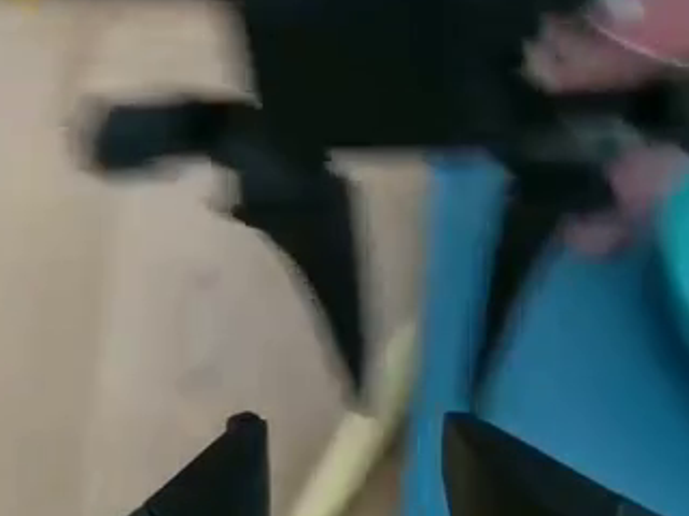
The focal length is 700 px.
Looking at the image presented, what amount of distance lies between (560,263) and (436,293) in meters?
0.074

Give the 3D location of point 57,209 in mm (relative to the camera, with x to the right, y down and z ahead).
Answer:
(-135, -23, 318)

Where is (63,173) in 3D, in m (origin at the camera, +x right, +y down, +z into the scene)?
(-0.138, -0.042, 0.334)

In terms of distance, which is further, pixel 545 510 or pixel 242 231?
pixel 242 231

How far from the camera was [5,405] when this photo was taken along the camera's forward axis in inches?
9.62

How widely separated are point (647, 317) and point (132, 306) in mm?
226

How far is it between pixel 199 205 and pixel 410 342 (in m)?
0.122

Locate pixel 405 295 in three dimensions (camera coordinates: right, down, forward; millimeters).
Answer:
(26, 17, 309)

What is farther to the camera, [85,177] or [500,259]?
[85,177]

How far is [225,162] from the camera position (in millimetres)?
183

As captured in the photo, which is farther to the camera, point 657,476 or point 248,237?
point 248,237

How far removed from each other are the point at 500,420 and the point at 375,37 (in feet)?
0.602

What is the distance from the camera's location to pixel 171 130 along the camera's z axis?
0.182m

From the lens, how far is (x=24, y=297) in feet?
0.917

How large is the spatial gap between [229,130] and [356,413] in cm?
12.6

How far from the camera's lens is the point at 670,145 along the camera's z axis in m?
0.161

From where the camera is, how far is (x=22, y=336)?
0.874ft

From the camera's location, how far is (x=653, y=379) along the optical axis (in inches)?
11.69

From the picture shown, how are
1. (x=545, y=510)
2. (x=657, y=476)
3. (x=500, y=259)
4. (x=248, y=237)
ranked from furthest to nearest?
1. (x=248, y=237)
2. (x=657, y=476)
3. (x=500, y=259)
4. (x=545, y=510)

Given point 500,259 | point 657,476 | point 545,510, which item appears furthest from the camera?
point 657,476

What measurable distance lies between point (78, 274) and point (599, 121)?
0.706 feet

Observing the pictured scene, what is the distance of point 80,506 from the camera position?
22.3cm

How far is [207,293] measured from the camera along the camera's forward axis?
0.969 ft
